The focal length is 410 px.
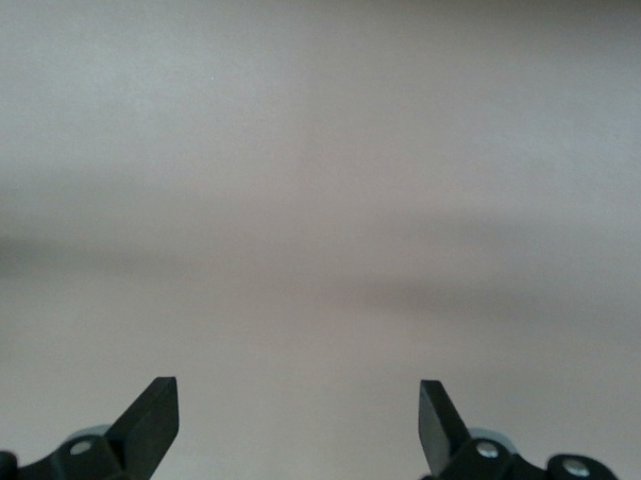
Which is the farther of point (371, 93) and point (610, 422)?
point (610, 422)

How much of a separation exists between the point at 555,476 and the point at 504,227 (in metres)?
0.435

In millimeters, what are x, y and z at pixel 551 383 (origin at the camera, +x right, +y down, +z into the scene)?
(307, 192, 537)

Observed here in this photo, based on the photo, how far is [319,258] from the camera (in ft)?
1.663

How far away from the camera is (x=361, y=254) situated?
50.3 cm

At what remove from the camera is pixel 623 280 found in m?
0.500

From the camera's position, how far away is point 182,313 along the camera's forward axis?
53.0cm

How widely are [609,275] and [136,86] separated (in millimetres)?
607

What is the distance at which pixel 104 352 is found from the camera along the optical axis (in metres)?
0.547

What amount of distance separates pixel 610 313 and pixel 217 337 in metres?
0.505

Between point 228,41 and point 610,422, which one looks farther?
point 610,422

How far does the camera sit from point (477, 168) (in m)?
0.473

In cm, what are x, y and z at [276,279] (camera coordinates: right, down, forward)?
(-5.4, 5.0, 51.5)

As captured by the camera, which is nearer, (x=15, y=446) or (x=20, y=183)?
(x=20, y=183)

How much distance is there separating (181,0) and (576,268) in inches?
21.78

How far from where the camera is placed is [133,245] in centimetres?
51.0

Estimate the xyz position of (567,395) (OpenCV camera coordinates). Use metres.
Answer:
(0.331, 0.209, 0.541)

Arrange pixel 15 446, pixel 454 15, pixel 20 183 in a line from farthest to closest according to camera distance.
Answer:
pixel 15 446 > pixel 20 183 > pixel 454 15

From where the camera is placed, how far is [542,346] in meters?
0.525

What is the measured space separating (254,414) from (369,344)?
18.8cm

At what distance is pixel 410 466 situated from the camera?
57.6 centimetres

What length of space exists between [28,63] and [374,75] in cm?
38.6

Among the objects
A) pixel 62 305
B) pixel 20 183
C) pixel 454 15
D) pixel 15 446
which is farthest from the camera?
pixel 15 446
